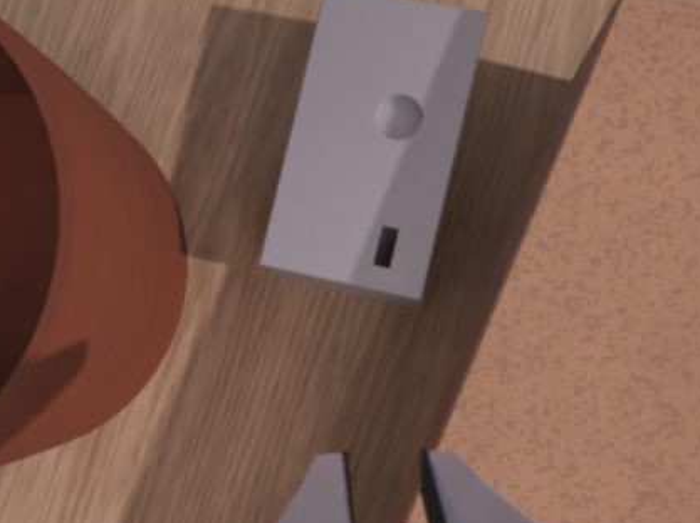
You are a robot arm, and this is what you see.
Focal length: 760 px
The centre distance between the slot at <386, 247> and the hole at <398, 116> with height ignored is 3.7 centimeters.
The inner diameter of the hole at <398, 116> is 1.3 centimeters.
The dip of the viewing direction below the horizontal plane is 81°.
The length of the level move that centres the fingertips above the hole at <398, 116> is 8.4 centimeters.
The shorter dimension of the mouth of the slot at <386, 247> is 0.5 centimeters.
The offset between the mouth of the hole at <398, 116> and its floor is 0.6 centimeters.
